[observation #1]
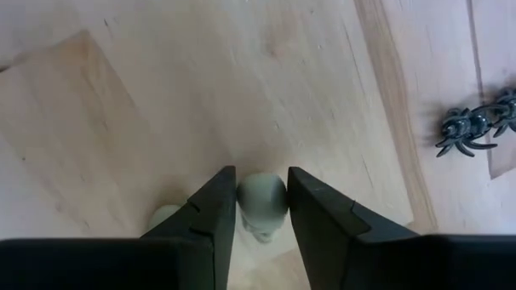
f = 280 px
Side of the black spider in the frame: right.
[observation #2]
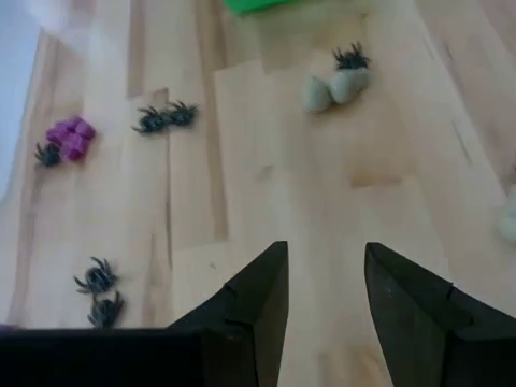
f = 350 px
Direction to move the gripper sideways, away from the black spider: right.
